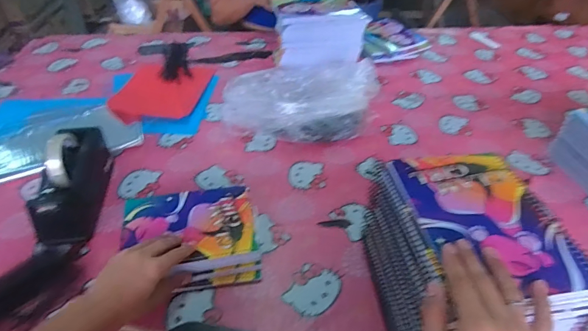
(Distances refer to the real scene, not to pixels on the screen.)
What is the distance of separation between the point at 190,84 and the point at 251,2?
523 millimetres

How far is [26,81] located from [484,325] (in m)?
1.17

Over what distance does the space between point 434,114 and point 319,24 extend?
1.192 feet

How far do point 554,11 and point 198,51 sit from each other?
2.16m

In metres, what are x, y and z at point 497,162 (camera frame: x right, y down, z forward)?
(0.258, -0.003, 0.472)

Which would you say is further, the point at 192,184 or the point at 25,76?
the point at 25,76

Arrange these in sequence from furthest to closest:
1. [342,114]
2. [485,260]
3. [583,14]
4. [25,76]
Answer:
1. [583,14]
2. [25,76]
3. [342,114]
4. [485,260]

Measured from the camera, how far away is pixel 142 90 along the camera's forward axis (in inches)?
38.63

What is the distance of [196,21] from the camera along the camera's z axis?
2575 mm

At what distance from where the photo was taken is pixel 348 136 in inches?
32.35

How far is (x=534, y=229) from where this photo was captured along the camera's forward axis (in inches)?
15.45

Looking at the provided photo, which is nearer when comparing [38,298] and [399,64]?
[38,298]

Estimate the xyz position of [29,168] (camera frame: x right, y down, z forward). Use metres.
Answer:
(-0.527, 0.007, 0.740)

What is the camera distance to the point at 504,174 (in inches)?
17.91

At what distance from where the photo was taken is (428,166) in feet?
1.53

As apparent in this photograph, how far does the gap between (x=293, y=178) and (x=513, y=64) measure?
865 millimetres

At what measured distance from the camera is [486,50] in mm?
1208

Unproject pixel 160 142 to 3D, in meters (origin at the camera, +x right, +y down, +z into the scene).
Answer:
(-0.291, -0.051, 0.809)

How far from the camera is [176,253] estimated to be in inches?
19.99

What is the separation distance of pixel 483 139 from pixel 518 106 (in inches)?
8.20

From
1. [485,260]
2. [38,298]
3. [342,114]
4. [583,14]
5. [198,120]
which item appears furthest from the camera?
[583,14]

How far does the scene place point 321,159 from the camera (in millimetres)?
779

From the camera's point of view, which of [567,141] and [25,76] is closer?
[567,141]
